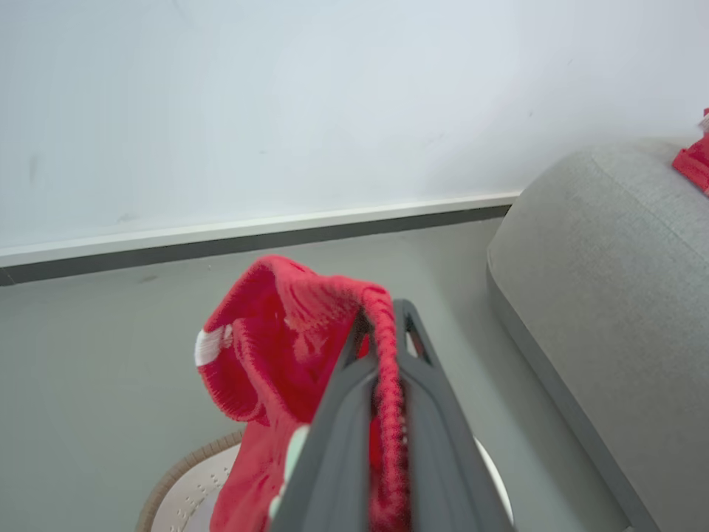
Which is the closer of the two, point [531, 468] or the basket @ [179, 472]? The basket @ [179, 472].
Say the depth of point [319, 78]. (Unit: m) 0.502 meters.
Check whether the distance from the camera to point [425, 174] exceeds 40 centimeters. Yes.
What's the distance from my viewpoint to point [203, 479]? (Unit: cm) 33.5 centimeters.
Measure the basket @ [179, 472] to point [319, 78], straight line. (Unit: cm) 48.4 centimeters.
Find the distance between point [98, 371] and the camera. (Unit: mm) 506 millimeters.
